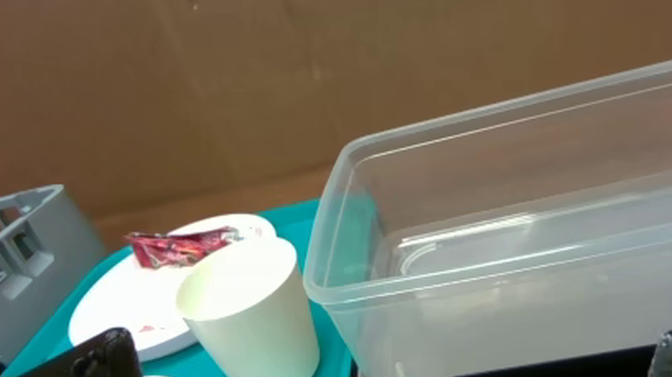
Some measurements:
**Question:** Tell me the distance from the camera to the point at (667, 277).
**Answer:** Somewhere near 0.23 m.

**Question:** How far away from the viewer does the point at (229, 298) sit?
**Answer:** It's roughly 0.36 m from the lens.

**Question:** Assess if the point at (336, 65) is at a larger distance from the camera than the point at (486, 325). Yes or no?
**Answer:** yes

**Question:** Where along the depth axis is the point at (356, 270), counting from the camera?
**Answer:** Roughly 0.35 m.

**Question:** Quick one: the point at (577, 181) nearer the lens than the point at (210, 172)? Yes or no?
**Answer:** yes

